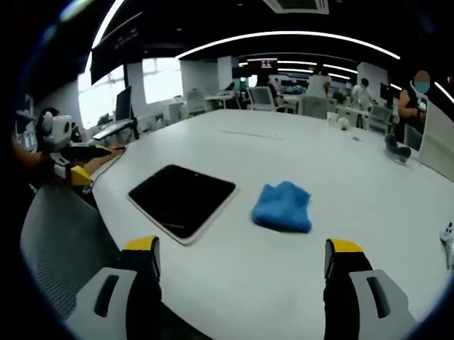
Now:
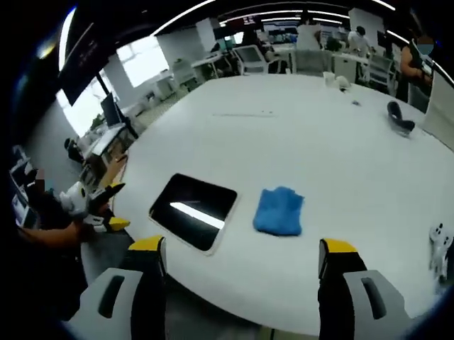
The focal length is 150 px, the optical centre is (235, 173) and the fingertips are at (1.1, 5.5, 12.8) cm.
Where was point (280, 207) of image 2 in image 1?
[285, 200]
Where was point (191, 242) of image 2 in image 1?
[168, 227]
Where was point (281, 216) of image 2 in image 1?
[287, 207]
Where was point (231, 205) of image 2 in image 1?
[227, 196]
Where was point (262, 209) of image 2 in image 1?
[263, 201]
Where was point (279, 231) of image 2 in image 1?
[283, 221]
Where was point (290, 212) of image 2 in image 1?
[296, 208]
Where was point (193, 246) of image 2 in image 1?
[169, 232]
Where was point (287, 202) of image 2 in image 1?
[294, 196]
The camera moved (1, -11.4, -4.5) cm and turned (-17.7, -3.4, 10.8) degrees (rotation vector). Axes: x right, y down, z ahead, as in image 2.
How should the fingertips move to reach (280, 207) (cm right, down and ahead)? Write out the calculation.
Match in image 1: (285, 200)
Lens distortion: small
With the camera's turn undone = (285, 200) rotated by (17.7, 3.4, -10.8) degrees = (295, 143)
Shift in y = 143 - 207 = -64 px
Pixels from centre = 143 - 173 = -30 px
Depth = (focal length * move down - pixels from centre * move ahead) / shift = (150 * (-11.4) - (-30) * (-4.5)) / (-64) = (-1710 - 135) / (-64) = -1845 / (-64) = 28.8 cm
Right of the camera: about 9.0 cm
Down from the camera: about 6.9 cm
From the fingertips = (right, down, depth) - fingertips = (9.0, 6.9, 28.8) - (1.1, 5.5, 12.8) = (7.9, 1.4, 16.0) cm
If I closed now, would that point be between the fingertips? no
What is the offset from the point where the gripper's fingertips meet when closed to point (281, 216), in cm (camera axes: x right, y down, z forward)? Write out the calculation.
Match in image 1: (287, 207)
Lens distortion: small
With the camera's turn undone = (287, 207) rotated by (17.7, 3.4, -10.8) degrees = (298, 149)
Shift in y = 149 - 216 = -67 px
Pixels from centre = 149 - 173 = -24 px
Depth = (focal length * move down - pixels from centre * move ahead) / shift = (150 * (-11.4) - (-24) * (-4.5)) / (-67) = (-1710 - 108) / (-67) = -1818 / (-67) = 27.1 cm
Right of the camera: about 8.9 cm
Down from the camera: about 8.3 cm
From the fingertips = (right, down, depth) - fingertips = (8.9, 8.3, 27.1) - (1.1, 5.5, 12.8) = (7.8, 2.8, 14.3) cm
If I closed now, would that point be between the fingertips? no
